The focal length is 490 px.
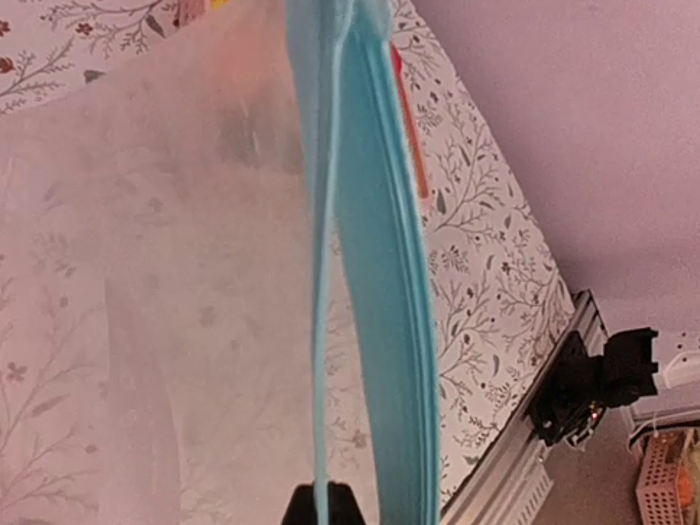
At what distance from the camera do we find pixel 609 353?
56.5 cm

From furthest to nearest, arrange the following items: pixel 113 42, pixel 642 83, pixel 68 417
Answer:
pixel 642 83, pixel 113 42, pixel 68 417

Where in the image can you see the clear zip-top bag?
(125, 318)

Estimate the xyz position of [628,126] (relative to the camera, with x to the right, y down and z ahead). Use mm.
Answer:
(414, -197, 634)

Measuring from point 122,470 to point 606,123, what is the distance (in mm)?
737

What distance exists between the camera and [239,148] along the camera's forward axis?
34.8 cm

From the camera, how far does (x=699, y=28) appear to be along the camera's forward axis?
0.505m

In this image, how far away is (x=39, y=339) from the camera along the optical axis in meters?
0.269

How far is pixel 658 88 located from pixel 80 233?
72.2 cm

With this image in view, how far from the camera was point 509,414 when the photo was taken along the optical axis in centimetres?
54.9

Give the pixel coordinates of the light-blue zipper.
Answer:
(394,347)

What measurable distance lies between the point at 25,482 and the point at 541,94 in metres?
0.790

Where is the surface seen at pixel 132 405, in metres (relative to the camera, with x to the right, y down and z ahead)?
(-0.144, 0.096, 0.297)

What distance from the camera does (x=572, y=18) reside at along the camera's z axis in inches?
24.33

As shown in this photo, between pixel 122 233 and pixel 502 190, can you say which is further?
pixel 502 190

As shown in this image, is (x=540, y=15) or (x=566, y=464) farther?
(x=540, y=15)

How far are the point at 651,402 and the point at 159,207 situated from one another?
87.2cm

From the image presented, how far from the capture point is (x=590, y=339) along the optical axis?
2.438ft

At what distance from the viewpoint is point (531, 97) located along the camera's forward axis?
71.6cm
